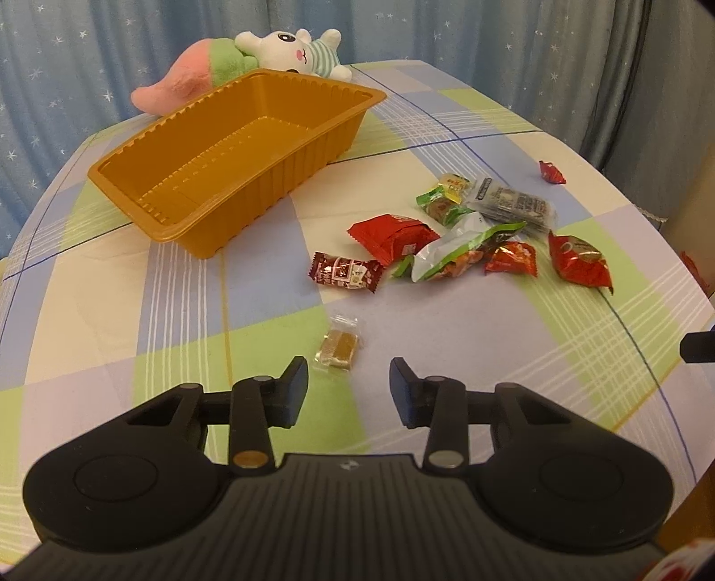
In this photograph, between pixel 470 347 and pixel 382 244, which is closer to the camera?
pixel 470 347

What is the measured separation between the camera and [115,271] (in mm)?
264

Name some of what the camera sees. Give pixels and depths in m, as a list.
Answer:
- plush toy (252,49): 0.423 m
- empty orange tray (233,161): 0.354 m

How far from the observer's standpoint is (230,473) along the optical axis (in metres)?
0.056

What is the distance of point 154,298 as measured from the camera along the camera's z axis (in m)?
0.242

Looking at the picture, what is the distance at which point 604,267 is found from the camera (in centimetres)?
20.8

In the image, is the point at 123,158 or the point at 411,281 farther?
the point at 123,158

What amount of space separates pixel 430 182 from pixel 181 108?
1.004 feet

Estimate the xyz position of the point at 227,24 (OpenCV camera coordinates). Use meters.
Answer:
(-0.244, -0.519, 0.485)

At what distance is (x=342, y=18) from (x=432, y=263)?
722 mm

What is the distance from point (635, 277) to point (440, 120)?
317 millimetres

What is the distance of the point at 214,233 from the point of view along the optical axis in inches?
9.77

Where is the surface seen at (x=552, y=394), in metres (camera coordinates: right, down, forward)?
(0.131, 0.072, 0.178)

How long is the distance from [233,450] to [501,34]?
102.1 cm

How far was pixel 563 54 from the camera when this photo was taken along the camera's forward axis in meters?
0.772

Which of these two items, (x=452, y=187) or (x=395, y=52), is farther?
(x=395, y=52)

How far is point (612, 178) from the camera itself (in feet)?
3.159

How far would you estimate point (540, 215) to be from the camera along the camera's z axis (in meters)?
0.254
